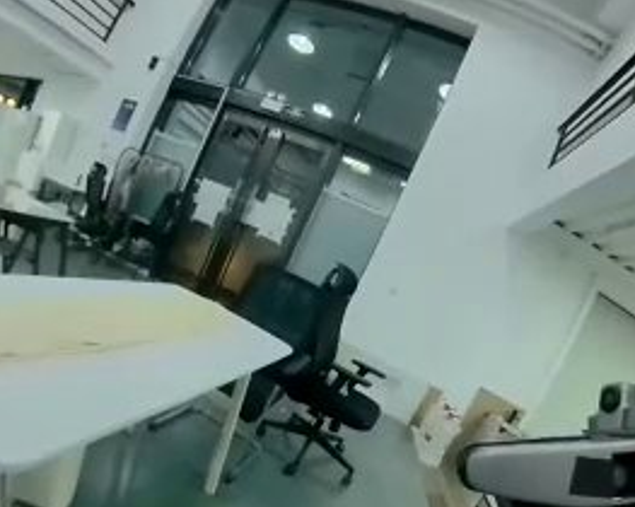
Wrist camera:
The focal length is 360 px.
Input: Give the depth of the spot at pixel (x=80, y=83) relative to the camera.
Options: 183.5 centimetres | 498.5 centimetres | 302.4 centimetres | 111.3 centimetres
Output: 498.5 centimetres
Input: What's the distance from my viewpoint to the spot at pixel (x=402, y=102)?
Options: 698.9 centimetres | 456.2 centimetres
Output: 456.2 centimetres
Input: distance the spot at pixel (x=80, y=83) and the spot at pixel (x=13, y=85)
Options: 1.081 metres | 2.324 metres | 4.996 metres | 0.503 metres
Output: 2.324 metres
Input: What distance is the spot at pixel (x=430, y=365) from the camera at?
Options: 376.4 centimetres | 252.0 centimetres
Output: 376.4 centimetres
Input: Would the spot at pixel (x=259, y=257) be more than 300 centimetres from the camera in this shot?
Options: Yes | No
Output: Yes
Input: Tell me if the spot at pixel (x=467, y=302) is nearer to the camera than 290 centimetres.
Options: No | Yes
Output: No
